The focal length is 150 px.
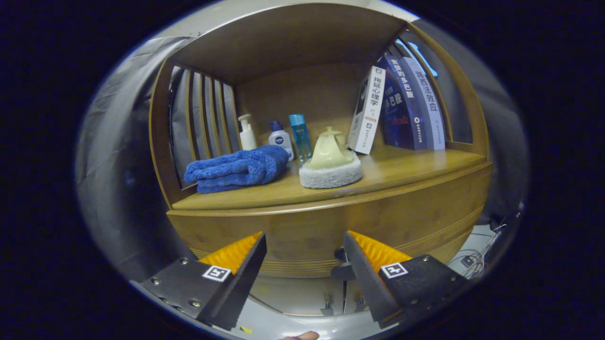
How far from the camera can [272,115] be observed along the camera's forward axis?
466mm

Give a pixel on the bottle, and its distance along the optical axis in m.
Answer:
(246, 133), 0.409 m

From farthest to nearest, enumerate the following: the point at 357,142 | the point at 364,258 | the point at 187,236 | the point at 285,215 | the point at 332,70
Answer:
the point at 332,70, the point at 357,142, the point at 187,236, the point at 285,215, the point at 364,258

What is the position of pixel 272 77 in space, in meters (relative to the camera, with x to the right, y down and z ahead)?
(-0.116, -0.396, 0.424)

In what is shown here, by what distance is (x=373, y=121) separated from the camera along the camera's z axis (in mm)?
284

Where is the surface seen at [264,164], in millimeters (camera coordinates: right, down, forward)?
(-60, -19, 216)

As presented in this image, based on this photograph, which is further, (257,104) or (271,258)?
(257,104)

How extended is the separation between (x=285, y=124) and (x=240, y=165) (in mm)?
316

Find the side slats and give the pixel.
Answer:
[468, 89]

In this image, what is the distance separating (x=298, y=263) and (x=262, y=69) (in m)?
0.58

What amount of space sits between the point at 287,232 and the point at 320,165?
0.09m

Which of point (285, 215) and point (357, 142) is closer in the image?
point (285, 215)

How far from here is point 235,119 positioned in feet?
1.44

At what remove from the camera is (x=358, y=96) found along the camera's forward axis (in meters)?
0.42

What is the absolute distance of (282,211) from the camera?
145 mm

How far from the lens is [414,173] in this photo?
0.14 meters

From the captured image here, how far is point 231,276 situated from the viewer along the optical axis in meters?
0.06

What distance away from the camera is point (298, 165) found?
1.112 ft

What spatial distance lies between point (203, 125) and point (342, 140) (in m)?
0.35
